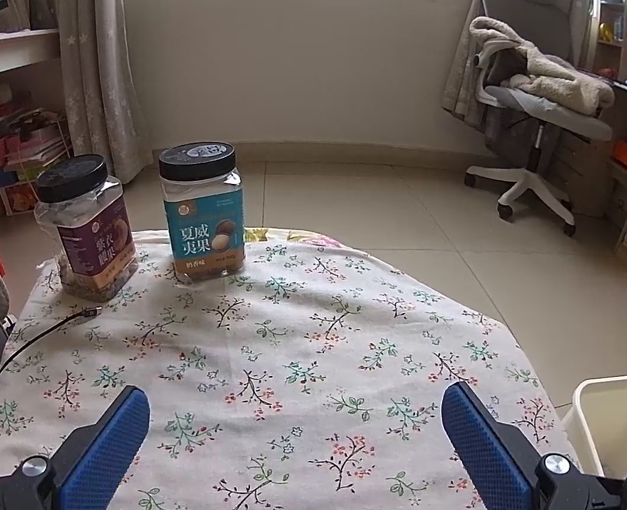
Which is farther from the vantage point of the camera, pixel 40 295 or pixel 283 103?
pixel 283 103

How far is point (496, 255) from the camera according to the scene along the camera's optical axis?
1.082 m

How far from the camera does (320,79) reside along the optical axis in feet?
4.824

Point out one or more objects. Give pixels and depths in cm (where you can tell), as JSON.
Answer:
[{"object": "flowery cloth", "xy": [280, 370], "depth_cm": 35.0}, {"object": "purple label", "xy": [91, 228], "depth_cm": 36.1}, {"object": "thin black cable", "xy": [49, 332]}, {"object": "teal label", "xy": [203, 216], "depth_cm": 41.2}]

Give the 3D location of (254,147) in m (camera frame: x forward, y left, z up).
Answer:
(1.610, 0.263, 0.498)

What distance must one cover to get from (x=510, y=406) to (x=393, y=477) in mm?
151

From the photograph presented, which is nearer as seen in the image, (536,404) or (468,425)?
(468,425)

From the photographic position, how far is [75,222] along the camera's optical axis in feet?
1.133

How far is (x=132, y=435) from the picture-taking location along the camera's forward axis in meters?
0.089

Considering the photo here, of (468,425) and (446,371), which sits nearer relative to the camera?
(468,425)

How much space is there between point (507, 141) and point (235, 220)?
1.617 m

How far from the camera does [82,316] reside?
0.381 metres

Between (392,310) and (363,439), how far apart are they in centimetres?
17.2

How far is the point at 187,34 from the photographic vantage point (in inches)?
49.23

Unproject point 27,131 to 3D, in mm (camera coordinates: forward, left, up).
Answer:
(1052, 1113, 524)

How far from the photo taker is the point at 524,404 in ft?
1.023

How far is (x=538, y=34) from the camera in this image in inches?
47.36

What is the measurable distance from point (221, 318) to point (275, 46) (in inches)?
53.47
